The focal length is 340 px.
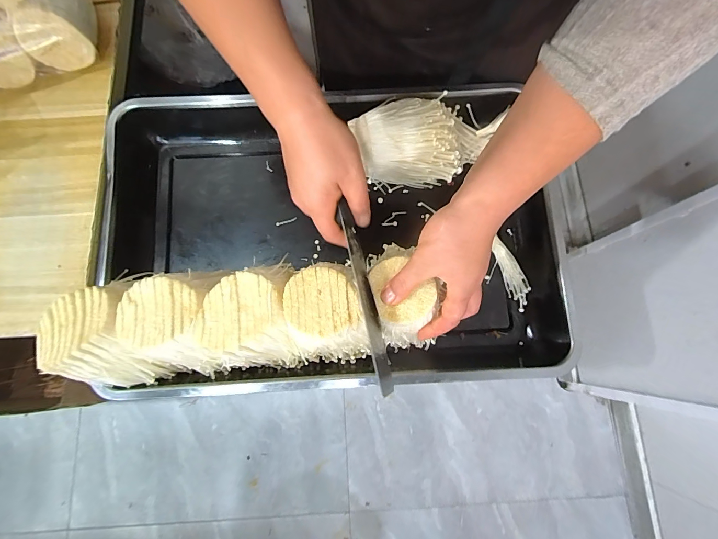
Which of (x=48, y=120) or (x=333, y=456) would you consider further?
(x=333, y=456)

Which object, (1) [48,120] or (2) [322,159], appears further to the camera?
(1) [48,120]

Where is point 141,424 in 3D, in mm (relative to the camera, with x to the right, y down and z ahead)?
(-666, 475, 1049)

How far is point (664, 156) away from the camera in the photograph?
825 mm

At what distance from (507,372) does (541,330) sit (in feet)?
0.28

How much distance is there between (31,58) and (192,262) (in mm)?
322

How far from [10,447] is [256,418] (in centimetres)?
74.0

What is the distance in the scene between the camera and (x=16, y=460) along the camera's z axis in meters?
1.01

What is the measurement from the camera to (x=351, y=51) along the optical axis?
0.50 metres

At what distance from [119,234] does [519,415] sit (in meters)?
1.09

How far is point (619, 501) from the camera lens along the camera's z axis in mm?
983

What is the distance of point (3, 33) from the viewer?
0.41 m

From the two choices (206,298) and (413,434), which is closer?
(206,298)

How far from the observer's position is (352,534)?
0.96 meters

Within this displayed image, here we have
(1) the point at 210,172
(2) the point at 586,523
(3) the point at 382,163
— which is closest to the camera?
(3) the point at 382,163

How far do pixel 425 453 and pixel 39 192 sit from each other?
106.2 cm

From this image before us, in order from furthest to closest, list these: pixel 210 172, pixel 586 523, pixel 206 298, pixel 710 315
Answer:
pixel 586 523 → pixel 710 315 → pixel 210 172 → pixel 206 298

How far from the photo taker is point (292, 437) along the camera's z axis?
1012 mm

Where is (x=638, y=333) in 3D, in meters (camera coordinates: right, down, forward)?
(0.641, 0.146, 0.785)

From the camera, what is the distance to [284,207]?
504 mm

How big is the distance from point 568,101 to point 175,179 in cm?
50.5

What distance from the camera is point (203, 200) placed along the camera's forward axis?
0.51m

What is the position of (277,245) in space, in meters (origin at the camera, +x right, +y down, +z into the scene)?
(-0.118, -0.035, 0.494)
